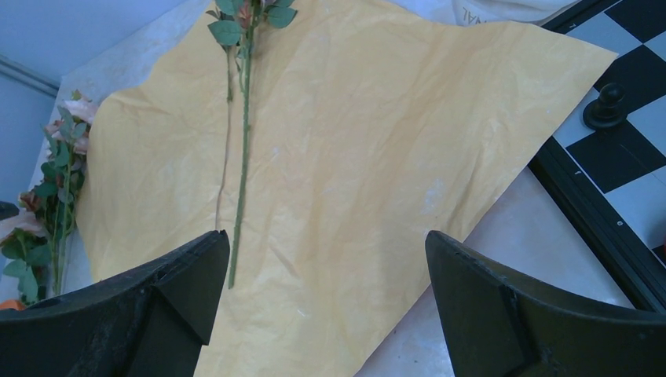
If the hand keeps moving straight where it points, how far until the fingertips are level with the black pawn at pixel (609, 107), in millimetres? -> Around 77 mm.
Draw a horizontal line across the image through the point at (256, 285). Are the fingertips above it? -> Yes.
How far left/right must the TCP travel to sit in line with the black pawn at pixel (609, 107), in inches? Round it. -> Right: 6 in.
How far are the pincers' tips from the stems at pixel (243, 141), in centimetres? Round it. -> Around 28 cm.
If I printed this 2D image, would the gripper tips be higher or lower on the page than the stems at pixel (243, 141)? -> Lower.
